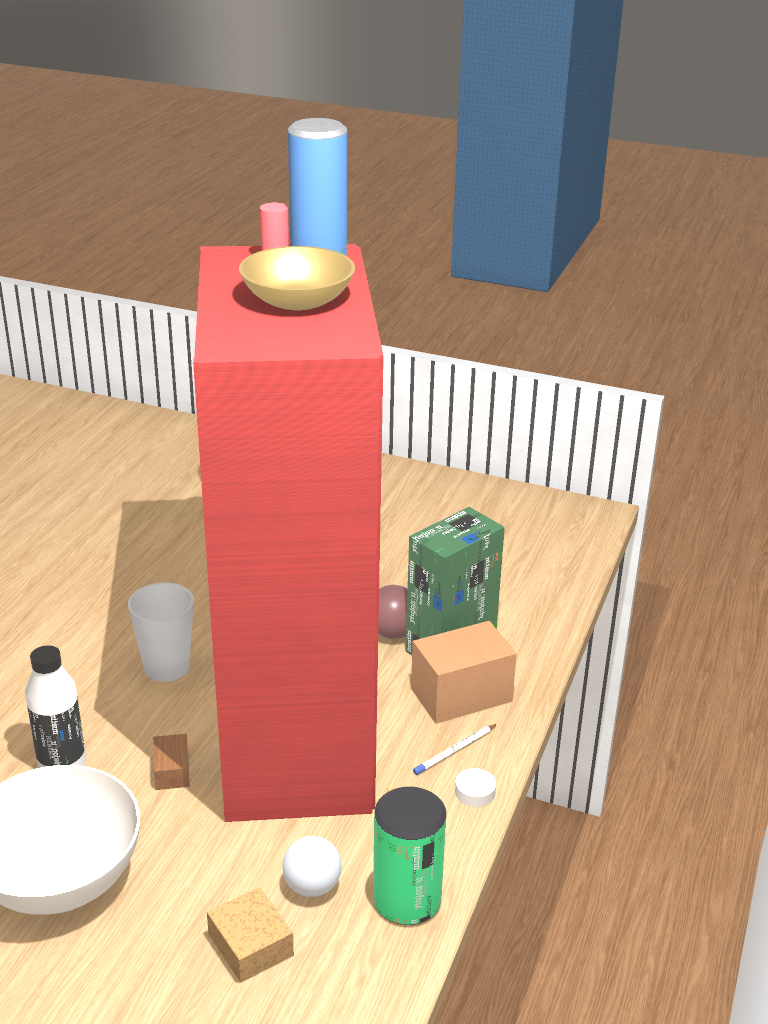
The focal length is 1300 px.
Which is nearest the camera out of the pencil @ 452,749 and the can @ 408,855?
The can
Which is nearest the camera out of point 166,329 and point 446,720?
Point 446,720
Which is nearest the camera out of point 318,482 and the cup @ 165,635?
Point 318,482
Which is nearest the camera out of the bottle @ 54,711 and point 695,232?
The bottle @ 54,711
Which is nearest the camera out of point 420,566 and point 307,564?
Point 307,564
Say how far the pencil @ 452,749 is from the can @ 408,855. (in m)
0.26 m
